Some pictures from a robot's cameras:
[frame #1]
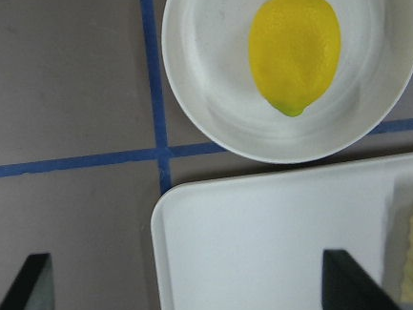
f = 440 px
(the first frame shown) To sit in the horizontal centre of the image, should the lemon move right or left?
left
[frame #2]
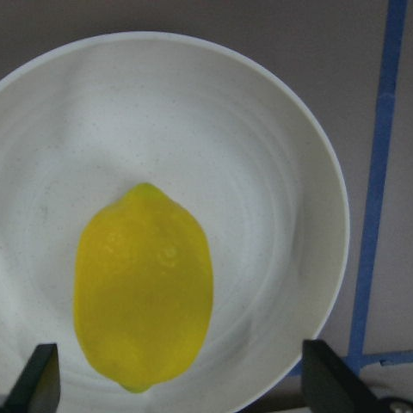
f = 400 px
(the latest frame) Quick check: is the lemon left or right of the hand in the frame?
left
